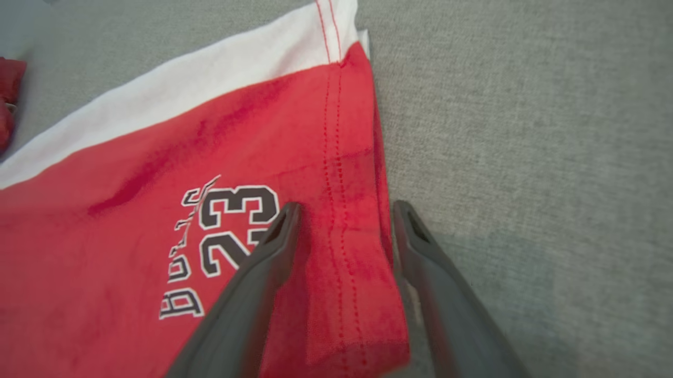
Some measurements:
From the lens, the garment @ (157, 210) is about 133 mm away.
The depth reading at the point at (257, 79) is 132 mm.
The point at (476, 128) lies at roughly 95 mm from the camera.
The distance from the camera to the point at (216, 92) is 137 mm.
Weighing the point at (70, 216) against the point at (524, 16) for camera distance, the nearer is the point at (524, 16).
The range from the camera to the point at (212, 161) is 133 mm.
